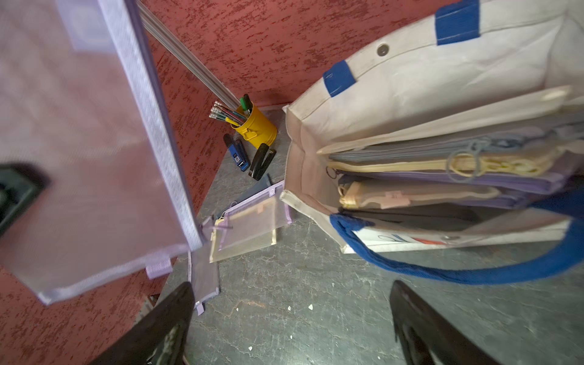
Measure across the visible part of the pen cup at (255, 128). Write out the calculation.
True span ≈ 10.5 cm
Edge pixels: (247, 120), (270, 145)
Span in pixels = sqrt((270 - 247)^2 + (145 - 120)^2) = 34 px
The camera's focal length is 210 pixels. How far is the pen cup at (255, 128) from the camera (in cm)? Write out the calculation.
Distance = focal length * true span / span in pixels = 210 * 10.5 / 34 = 64.9 cm
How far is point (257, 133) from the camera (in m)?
0.610
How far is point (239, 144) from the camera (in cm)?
74.3
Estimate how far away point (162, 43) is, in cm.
64.2
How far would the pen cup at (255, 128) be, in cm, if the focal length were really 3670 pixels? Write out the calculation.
Distance = focal length * true span / span in pixels = 3670 * 10.5 / 34 = 1133.4 cm
